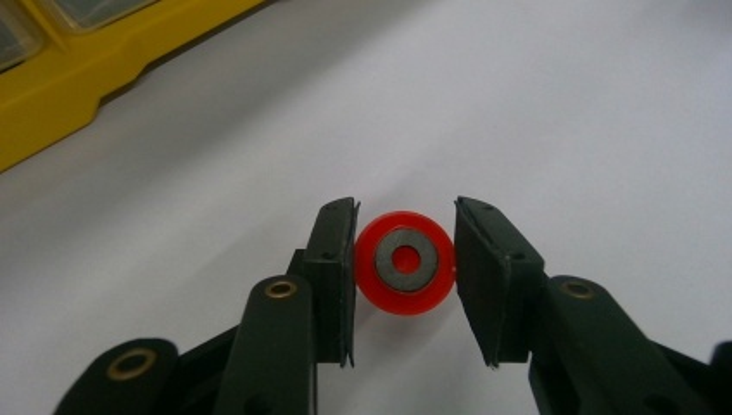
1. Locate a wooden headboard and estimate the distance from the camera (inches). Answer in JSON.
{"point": null, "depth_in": null}
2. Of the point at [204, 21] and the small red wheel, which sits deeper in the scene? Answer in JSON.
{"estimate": "point at [204, 21]"}
